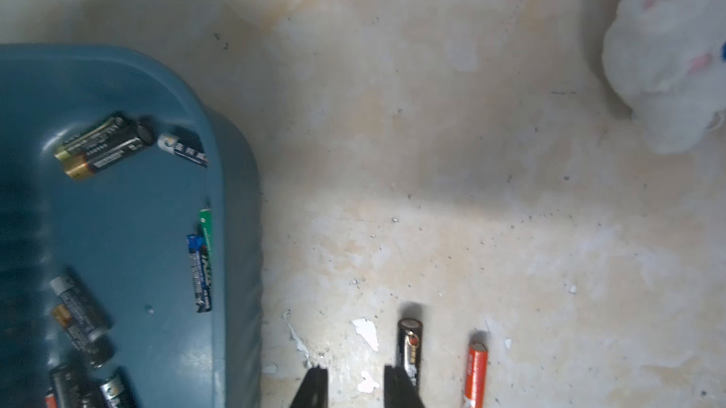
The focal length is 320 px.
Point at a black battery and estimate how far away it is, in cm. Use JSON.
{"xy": [117, 394], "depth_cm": 19.0}
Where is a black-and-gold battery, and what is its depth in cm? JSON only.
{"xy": [132, 137], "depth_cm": 17.3}
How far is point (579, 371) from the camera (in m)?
0.171
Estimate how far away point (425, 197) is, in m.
0.173
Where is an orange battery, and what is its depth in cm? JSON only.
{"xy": [478, 355], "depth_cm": 16.7}
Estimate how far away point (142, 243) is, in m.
0.189
